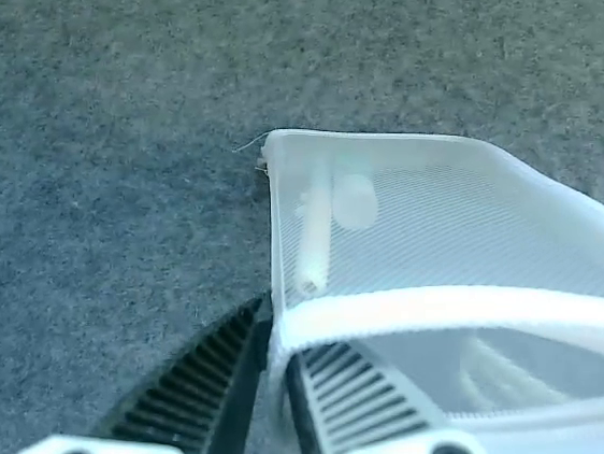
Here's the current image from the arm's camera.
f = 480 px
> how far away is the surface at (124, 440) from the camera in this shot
Its depth is about 79 millimetres.
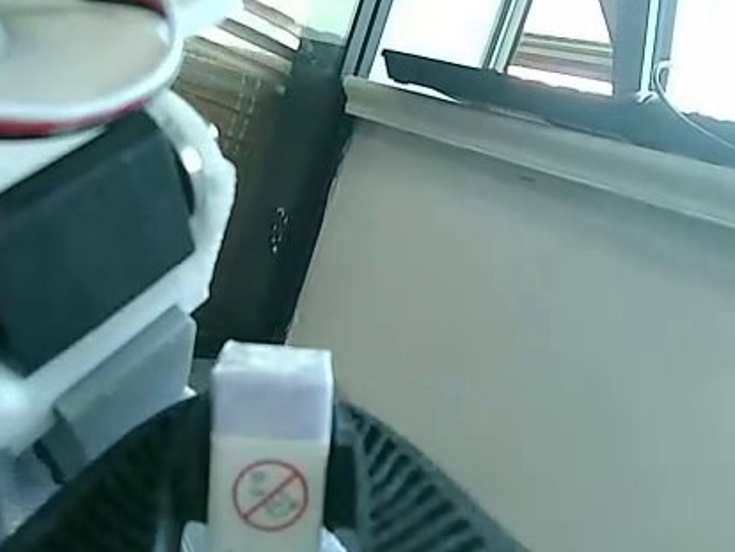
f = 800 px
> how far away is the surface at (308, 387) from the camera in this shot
Its depth is about 107 millimetres.
